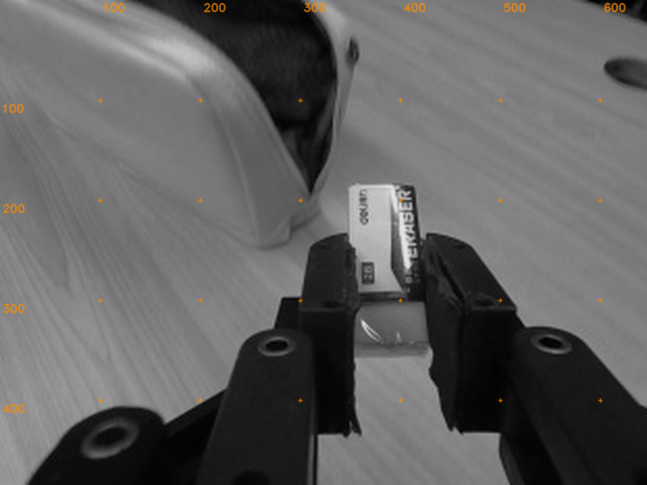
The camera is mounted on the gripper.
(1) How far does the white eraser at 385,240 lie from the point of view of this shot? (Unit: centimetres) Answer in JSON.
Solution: {"result_cm": 9.3}
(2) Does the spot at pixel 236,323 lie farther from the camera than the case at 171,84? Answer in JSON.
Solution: {"result": true}
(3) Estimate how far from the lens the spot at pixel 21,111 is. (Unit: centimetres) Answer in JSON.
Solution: {"result_cm": 31.3}
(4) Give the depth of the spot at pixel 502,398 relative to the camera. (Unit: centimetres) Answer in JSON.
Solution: {"result_cm": 7.3}
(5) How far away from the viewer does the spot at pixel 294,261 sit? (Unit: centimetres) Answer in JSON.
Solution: {"result_cm": 22.4}
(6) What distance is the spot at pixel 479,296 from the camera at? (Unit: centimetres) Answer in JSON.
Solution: {"result_cm": 7.3}
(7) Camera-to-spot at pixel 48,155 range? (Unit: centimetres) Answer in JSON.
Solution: {"result_cm": 28.2}
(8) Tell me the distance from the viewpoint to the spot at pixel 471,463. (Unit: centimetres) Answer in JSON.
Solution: {"result_cm": 16.4}
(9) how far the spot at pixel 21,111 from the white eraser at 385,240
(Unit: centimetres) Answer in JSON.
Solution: {"result_cm": 31.9}
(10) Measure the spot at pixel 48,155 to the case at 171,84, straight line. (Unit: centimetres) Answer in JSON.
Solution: {"result_cm": 16.6}
